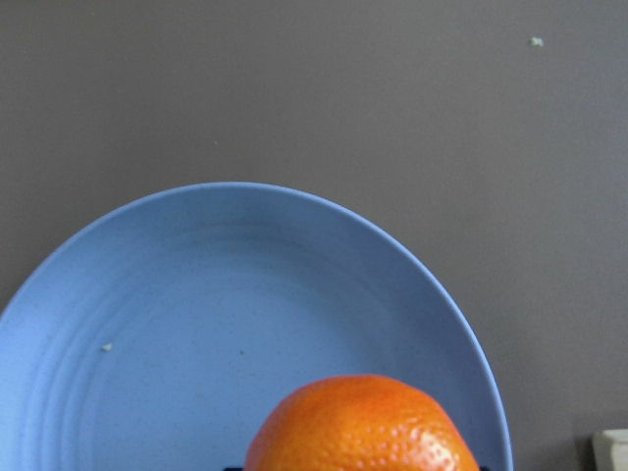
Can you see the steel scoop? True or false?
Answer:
False
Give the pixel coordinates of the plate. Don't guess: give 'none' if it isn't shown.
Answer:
(245, 323)
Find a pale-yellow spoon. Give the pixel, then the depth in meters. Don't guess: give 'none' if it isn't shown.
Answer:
none
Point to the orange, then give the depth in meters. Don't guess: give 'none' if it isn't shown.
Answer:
(364, 428), 0.117 m
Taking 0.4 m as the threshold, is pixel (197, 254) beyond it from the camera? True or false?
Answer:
False
